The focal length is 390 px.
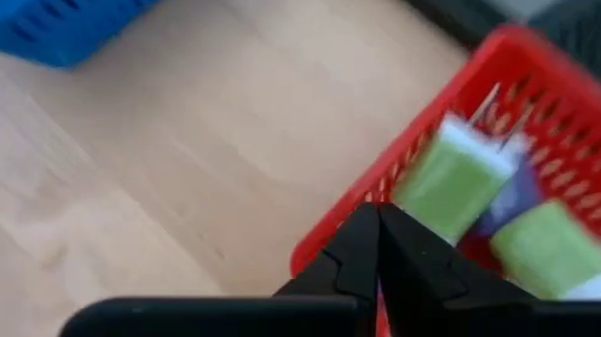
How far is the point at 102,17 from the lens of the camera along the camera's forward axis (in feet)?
0.571

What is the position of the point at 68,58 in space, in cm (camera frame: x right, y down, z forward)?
(-10.3, -4.9, 18.1)

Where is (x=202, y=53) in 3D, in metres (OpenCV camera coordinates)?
(-0.048, -0.057, 0.196)

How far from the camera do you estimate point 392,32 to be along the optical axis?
19.2 centimetres

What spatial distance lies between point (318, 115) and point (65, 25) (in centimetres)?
11.0

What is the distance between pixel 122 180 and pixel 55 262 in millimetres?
44

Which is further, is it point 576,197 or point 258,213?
point 258,213

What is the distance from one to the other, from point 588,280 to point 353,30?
14.5 cm

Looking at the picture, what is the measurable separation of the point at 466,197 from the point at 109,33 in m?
0.173

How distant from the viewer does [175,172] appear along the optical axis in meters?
0.186

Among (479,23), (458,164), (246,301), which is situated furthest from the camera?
(479,23)

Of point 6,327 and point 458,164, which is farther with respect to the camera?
point 6,327

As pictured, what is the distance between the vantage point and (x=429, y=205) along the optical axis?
0.409 feet

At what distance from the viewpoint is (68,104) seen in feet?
0.640

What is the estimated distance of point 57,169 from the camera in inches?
7.46

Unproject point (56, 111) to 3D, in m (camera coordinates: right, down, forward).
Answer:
(-0.115, -0.027, 0.195)

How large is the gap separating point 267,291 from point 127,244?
66 millimetres

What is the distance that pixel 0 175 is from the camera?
191 mm

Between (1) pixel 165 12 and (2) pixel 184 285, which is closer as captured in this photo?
(2) pixel 184 285

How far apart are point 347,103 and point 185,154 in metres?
0.080

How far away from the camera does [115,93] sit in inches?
7.67

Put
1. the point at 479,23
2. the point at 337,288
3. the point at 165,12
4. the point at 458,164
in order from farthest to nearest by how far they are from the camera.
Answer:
the point at 165,12 → the point at 479,23 → the point at 458,164 → the point at 337,288

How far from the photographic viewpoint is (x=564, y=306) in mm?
33
